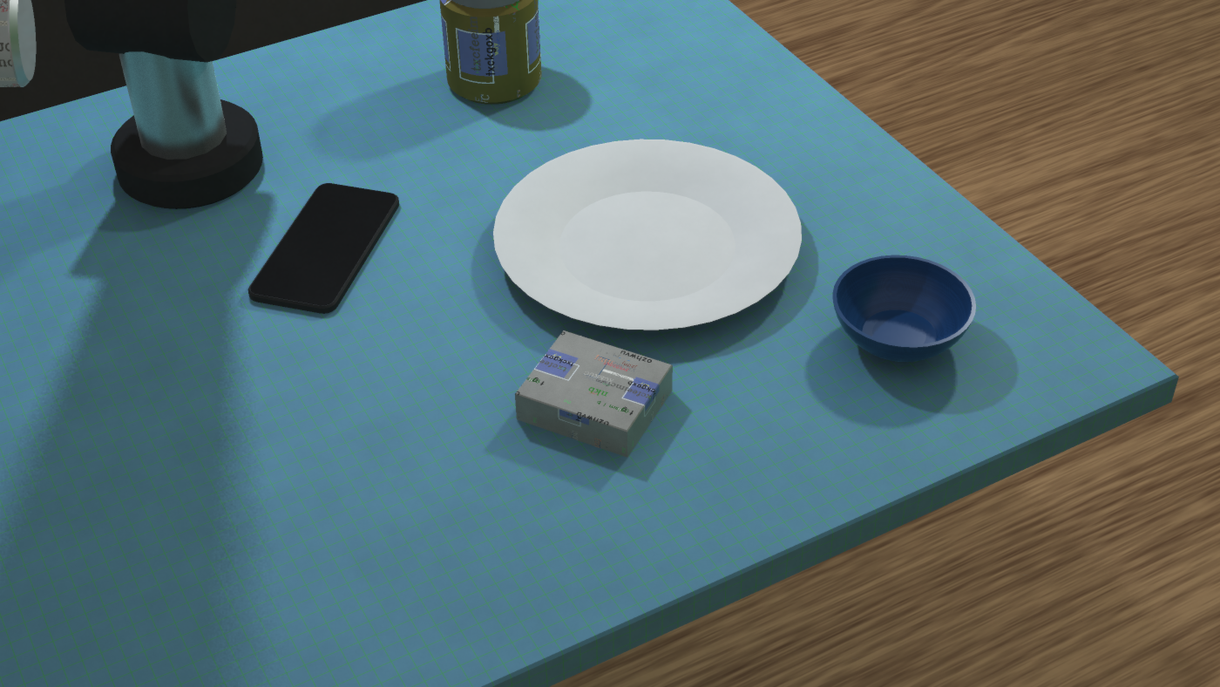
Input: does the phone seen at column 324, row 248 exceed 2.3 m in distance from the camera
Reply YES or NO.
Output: NO
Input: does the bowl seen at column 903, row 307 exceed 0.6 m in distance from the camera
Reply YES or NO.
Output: YES
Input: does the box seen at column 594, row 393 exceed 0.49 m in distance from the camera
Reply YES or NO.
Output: YES
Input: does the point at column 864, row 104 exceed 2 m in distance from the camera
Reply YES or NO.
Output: YES
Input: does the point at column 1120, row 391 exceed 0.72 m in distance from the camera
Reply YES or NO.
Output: YES
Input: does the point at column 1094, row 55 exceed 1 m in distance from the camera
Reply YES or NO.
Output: YES
